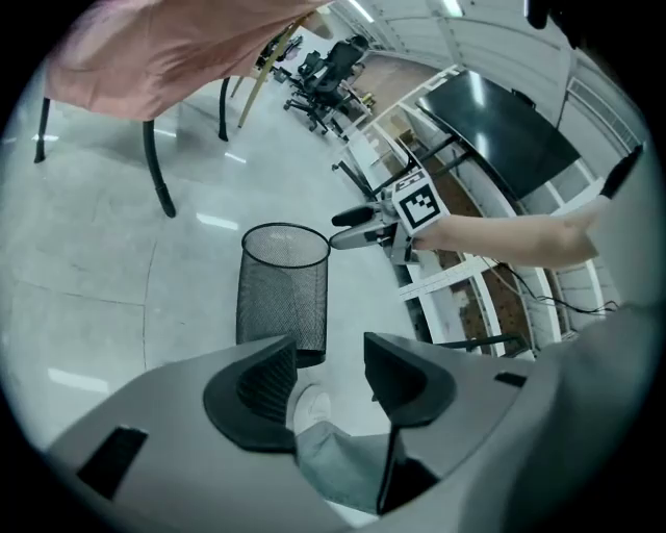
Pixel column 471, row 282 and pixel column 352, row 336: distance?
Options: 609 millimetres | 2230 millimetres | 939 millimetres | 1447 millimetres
1447 millimetres
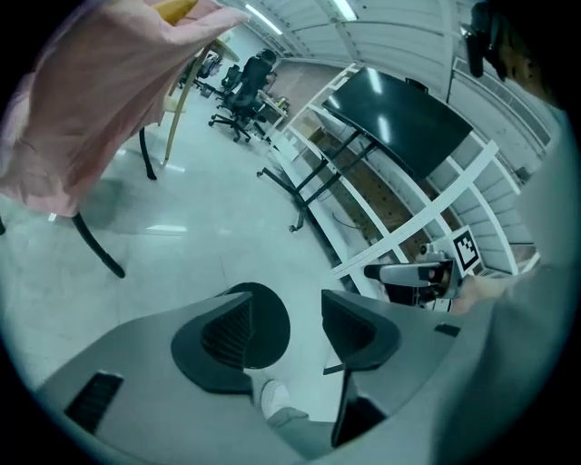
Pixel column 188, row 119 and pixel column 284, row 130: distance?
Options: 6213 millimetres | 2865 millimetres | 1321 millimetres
1321 millimetres
